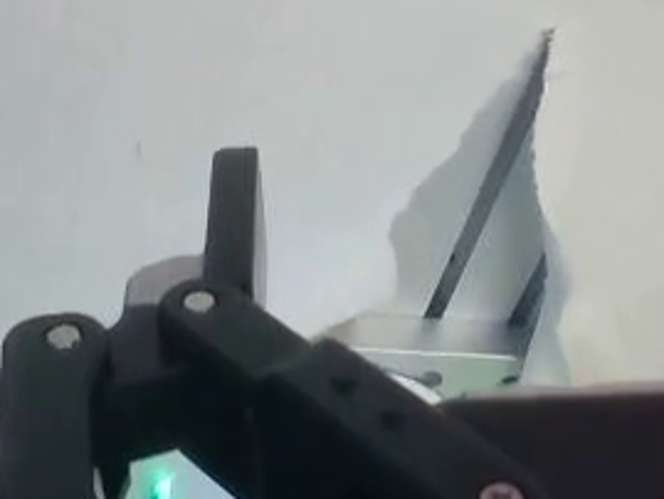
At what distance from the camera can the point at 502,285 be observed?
0.652m

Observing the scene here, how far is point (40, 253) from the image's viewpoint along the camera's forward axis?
0.598 metres

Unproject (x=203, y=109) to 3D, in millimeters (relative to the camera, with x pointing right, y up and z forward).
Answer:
(-47, 50, 552)

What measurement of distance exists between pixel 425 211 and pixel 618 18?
0.109 metres

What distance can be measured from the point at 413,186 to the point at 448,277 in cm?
6.8

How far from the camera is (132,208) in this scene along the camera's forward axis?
584mm

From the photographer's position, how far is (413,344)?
65.1cm

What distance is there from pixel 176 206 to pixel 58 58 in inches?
3.29

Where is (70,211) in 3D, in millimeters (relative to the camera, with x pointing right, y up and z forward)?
(-101, 15, 582)

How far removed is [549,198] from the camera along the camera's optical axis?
1.908 ft

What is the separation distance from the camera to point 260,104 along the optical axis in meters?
0.553

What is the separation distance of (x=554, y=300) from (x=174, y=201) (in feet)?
0.517

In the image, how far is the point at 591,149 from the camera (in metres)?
0.587

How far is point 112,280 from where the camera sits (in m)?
0.612

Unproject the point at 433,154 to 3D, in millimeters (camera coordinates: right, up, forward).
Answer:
(39, 36, 580)

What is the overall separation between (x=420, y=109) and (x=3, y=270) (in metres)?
0.179

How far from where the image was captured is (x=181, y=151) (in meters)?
0.566
